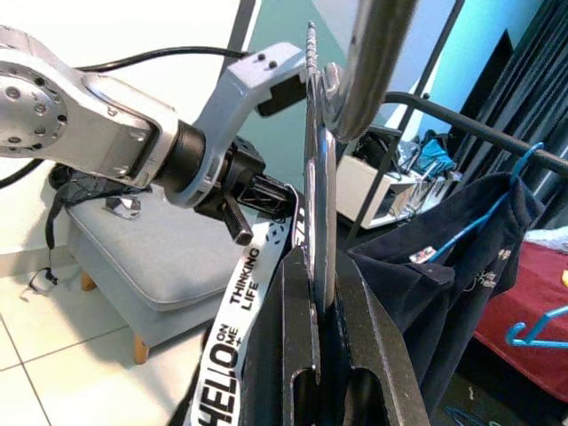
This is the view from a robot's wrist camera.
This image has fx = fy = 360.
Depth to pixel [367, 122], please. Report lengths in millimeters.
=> From the lens, pixel [367, 122] is about 66 mm away.
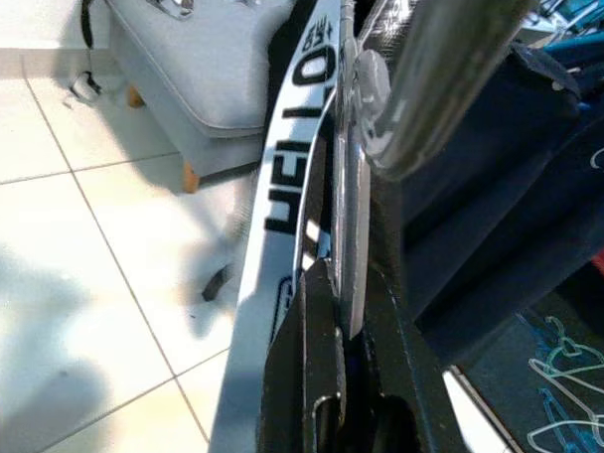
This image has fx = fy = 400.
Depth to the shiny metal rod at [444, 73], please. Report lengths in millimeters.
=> From the lens, the shiny metal rod at [444, 73] is about 60 mm away.
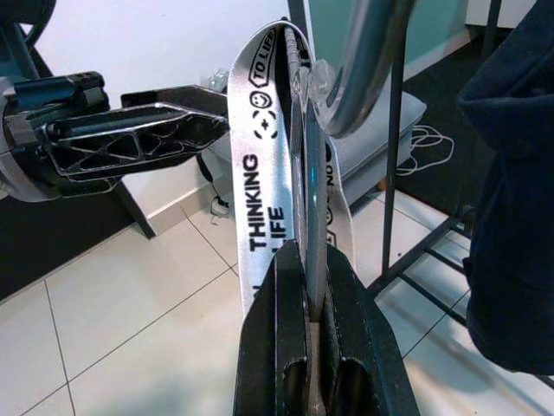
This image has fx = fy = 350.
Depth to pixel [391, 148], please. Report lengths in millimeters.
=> From the lens, pixel [391, 148] is about 660 mm away.
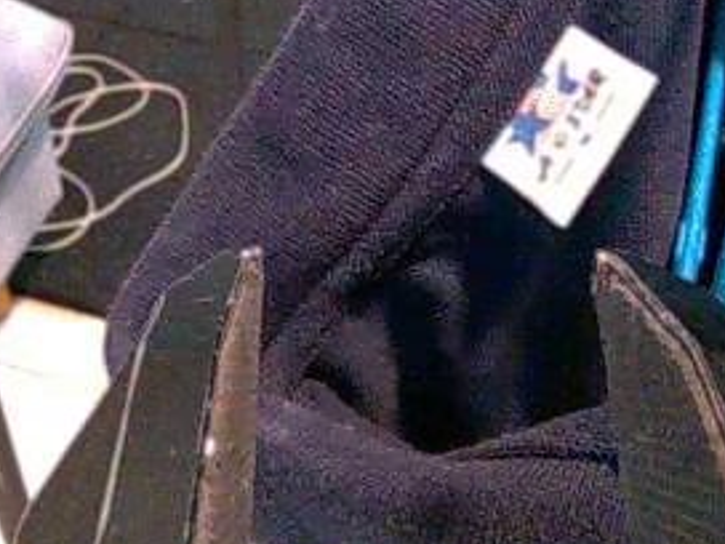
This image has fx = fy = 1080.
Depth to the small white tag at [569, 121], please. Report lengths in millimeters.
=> From the lens, the small white tag at [569, 121] is about 141 mm away.
